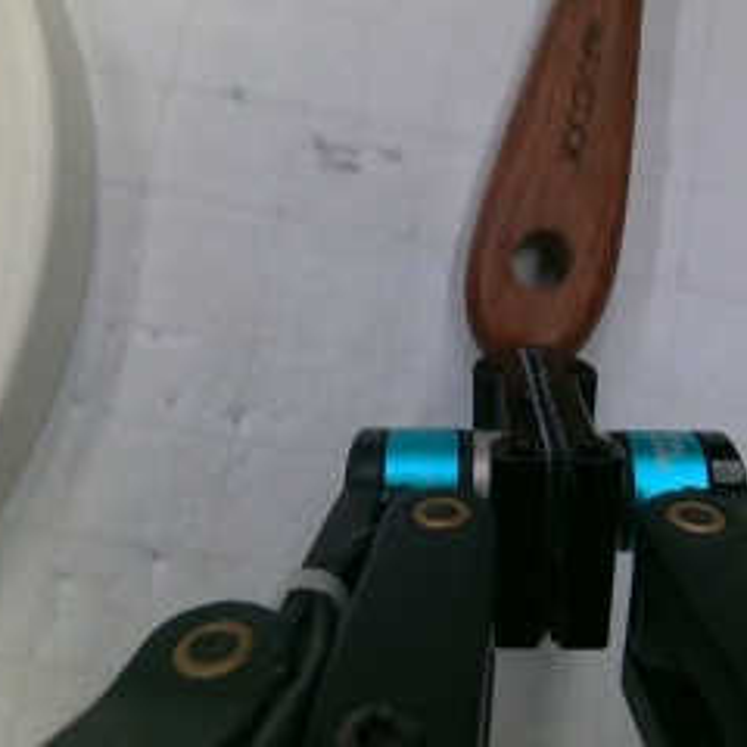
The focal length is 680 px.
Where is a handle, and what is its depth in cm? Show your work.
Position in the image: (543, 256)
Opposite edges: (495, 163), (627, 187)
Span in the image = √((627 − 495)² + (187 − 163)²) = 134 px
Real span ≈ 1.9 cm
Distance from the camera = focal length × real span ÷ span in the image = 680 × 1.9 ÷ 134 = 9.6 cm
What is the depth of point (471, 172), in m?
0.120
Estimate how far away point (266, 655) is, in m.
0.052
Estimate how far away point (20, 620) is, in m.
0.105
